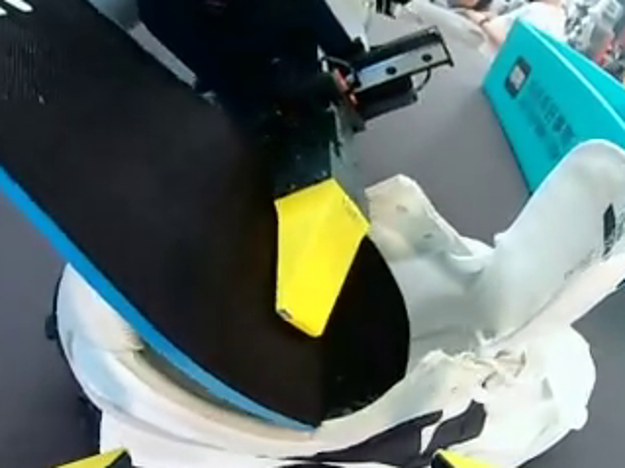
<question>Identify the one closer to the camera: the insole at (81, 159) or the surface at (189, 143).</question>
<answer>the insole at (81, 159)</answer>
<question>Going by depth from the camera, is the surface at (208, 218) the nearer one relative to the surface at (169, 331)?</question>
<answer>no</answer>
<question>Need to know if the surface at (89, 314) is further from the camera than the surface at (584, 169).</question>
<answer>no</answer>
<question>What's the camera's distance to the surface at (75, 134)? Write numbers in words.</question>
<answer>three inches</answer>
